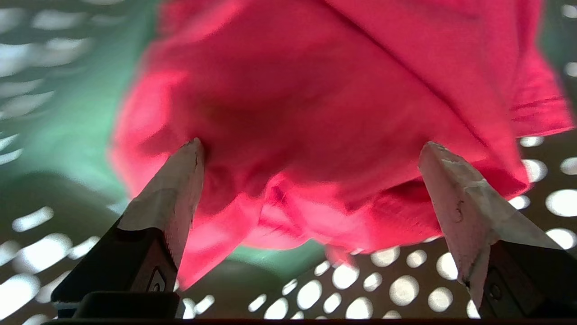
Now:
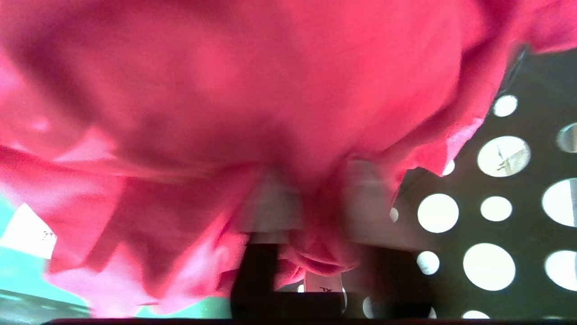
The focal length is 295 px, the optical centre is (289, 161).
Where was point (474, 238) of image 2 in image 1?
[551, 222]
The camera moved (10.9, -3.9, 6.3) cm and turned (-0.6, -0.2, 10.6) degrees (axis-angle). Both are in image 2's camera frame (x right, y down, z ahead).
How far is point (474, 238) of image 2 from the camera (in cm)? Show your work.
Same point in image 1: (551, 222)
Lens distortion: small
Without the rotation = (551, 222) rotated by (0.6, 0.2, -10.6) degrees = (559, 170)
Parallax in x = 559 - 474 = 85 px
Pixels from centre = 559 - 289 = 270 px
Depth = (focal length × move right - pixels from centre × move ahead) / parallax = (295 × 10.9 - 270 × 6.3) / 85 = (3215.5 - 1701) / 85 = 1514.5 / 85 = 17.8 cm
